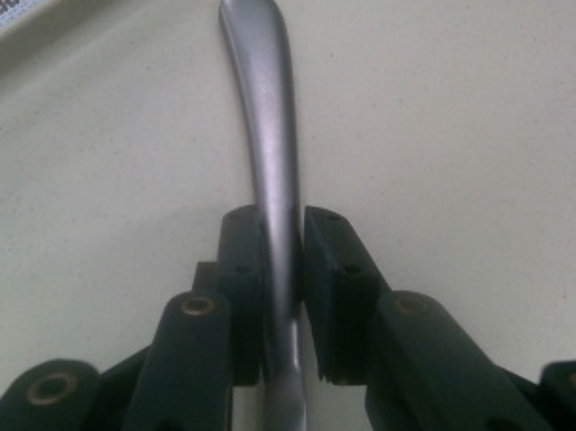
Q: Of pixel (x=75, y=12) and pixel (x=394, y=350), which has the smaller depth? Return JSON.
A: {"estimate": "pixel (x=394, y=350)"}
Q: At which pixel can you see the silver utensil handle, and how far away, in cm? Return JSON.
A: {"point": [267, 103], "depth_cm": 10.1}
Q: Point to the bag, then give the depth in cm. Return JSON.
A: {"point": null, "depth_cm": null}
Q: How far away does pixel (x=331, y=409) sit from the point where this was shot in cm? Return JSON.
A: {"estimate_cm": 10.6}
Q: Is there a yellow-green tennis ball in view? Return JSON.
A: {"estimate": false}
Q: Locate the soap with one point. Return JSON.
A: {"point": null}
